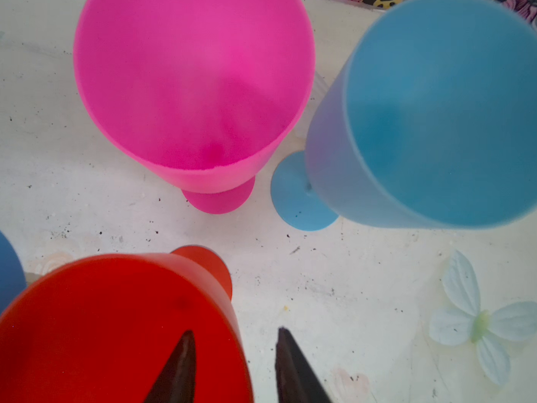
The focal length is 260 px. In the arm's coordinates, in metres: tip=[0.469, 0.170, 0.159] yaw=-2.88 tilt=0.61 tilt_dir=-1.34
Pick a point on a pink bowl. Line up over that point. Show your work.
Pink bowl: at (203, 26)
Spot straight below the gripper: (232, 344)
Offset right in the picture ~ -0.014 m
Offset up in the picture ~ 0.128 m
Picture right, in the arm's axes = (cos(yaw), sin(yaw)) = (cos(-2.88), sin(-2.88)) = (-0.966, -0.259)
Picture up, in the arm's axes = (-sin(yaw), cos(yaw)) = (0.259, -0.966)
Move = offset right * picture right + offset up * picture up = -0.014 * (-0.966, -0.259) + 0.128 * (0.259, -0.966) = (0.047, -0.120) m
Goal = tip + move = (0.469, 0.170) + (0.047, -0.120) = (0.516, 0.050) m
Distance to move = sqrt(0.047**2 + (-0.120)**2) = 0.129 m
Already lined up (within 0.02 m)? 0.129 >= 0.02, so no
